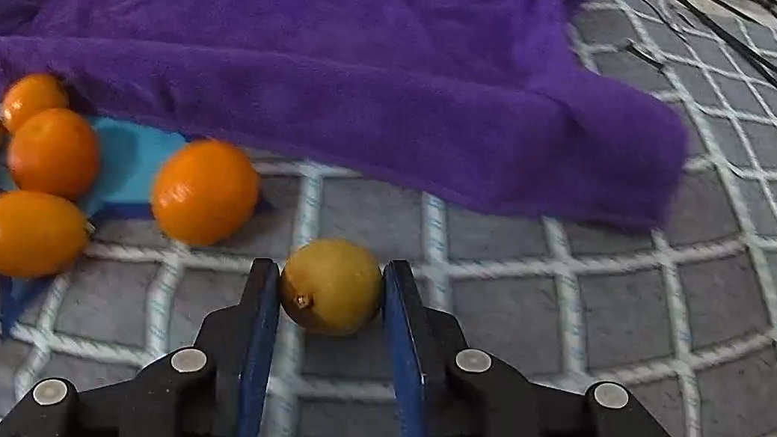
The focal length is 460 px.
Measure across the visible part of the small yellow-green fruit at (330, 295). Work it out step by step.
Real size ~ 2.5 cm
Edge pixels: (329, 335), (332, 239)
Apparent size = sqrt((332 - 329)**2 + (335 - 239)**2) = 96 px
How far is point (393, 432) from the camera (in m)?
0.108
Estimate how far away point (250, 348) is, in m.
0.083
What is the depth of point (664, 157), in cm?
12.8
